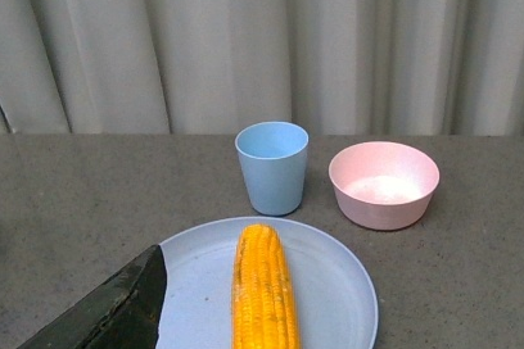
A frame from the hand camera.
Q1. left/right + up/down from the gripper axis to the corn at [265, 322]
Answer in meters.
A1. Left 0.052m, down 0.230m

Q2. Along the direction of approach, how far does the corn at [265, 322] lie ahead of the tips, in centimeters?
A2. ~18.1cm

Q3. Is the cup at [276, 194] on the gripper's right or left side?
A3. Left

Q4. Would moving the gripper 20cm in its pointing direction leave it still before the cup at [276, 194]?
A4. Yes

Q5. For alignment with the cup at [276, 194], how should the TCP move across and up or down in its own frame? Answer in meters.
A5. Left 0.060m, down 0.248m

